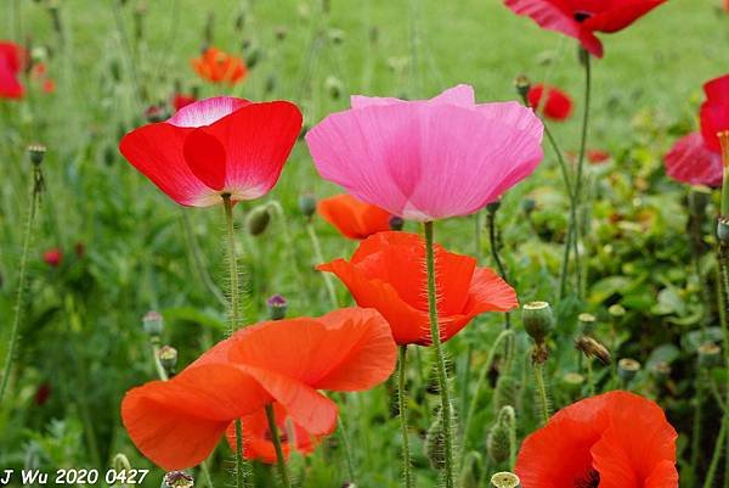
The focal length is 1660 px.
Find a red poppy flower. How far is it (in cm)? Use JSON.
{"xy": [260, 385], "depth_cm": 47.2}
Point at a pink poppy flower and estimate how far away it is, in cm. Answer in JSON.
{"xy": [428, 151], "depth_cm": 50.2}
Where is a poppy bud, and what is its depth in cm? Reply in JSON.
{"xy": [501, 436], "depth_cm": 60.6}
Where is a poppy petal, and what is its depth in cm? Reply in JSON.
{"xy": [167, 163], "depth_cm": 53.0}
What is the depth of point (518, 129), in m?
0.505
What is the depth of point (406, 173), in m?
0.506
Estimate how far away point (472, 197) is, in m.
0.508
